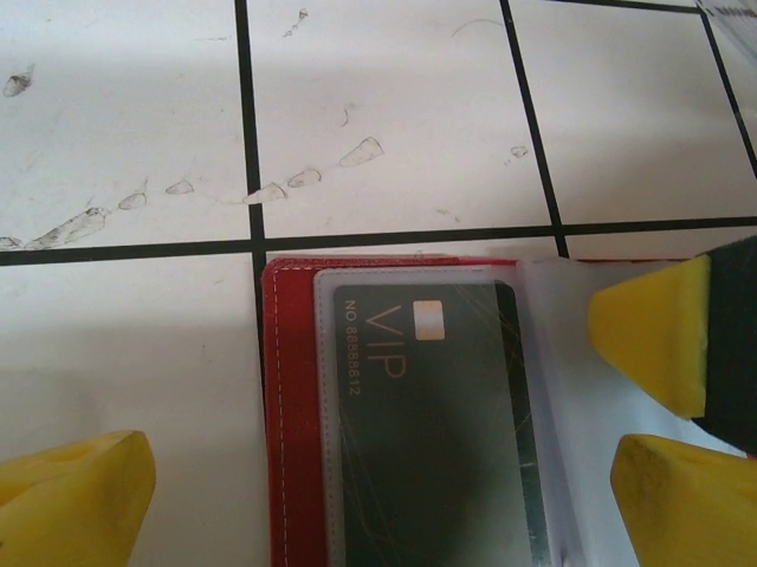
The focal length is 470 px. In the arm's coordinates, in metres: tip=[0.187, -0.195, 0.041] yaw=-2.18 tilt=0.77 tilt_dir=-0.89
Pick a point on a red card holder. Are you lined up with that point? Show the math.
Red card holder: at (292, 410)
Spot straight below the gripper: (356, 448)
Offset right in the image: about -0.016 m
Offset up in the image: about 0.009 m
Image right, in the arm's axes = (cos(yaw), sin(yaw)) = (cos(-2.18), sin(-2.18)) = (-0.572, -0.820)
Image up, in the arm's axes = (-sin(yaw), cos(yaw)) = (0.820, -0.572)
Move = offset right * image right + offset up * image up = -0.016 * (-0.572, -0.820) + 0.009 * (0.820, -0.572) = (0.017, 0.008) m
New position = tip + move = (0.187, -0.195) + (0.017, 0.008) = (0.204, -0.187) m
Length of the move = sqrt(0.017^2 + 0.008^2) = 0.019 m
Lined up (within 0.02 m)? 0.019 < 0.02, so yes
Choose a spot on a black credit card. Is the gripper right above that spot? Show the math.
Black credit card: at (442, 489)
Spot straight below the gripper: (356, 448)
Offset right in the image: about 0.023 m
Offset up in the image: about -0.010 m
Image right, in the arm's axes = (cos(yaw), sin(yaw)) = (cos(-2.18), sin(-2.18)) = (-0.572, -0.820)
Image up, in the arm's axes = (-sin(yaw), cos(yaw)) = (0.820, -0.572)
Move = offset right * image right + offset up * image up = 0.023 * (-0.572, -0.820) + (-0.010) * (0.820, -0.572) = (-0.021, -0.013) m
New position = tip + move = (0.187, -0.195) + (-0.021, -0.013) = (0.166, -0.208) m
Length of the move = sqrt((-0.021)^2 + (-0.013)^2) = 0.025 m
Lined up (within 0.02 m)? 0.025 >= 0.02, so no
